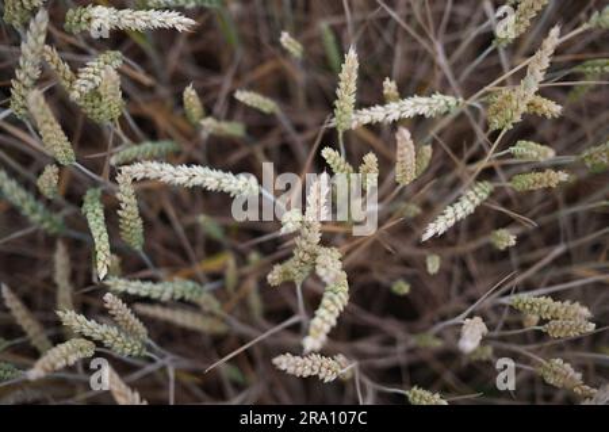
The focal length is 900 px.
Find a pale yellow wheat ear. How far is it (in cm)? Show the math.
Pixel: (194, 178)
Edges: (123, 167), (259, 188)
Apparent span = sqrt((259 - 123)**2 + (188 - 167)**2) = 138 px
Real span ~ 8.5 cm
Depth = focal length * real span / apparent span = 900 * 8.5 / 138 = 55.4 cm
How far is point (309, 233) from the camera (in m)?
0.546
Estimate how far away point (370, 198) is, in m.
0.639
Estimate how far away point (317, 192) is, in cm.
53.3
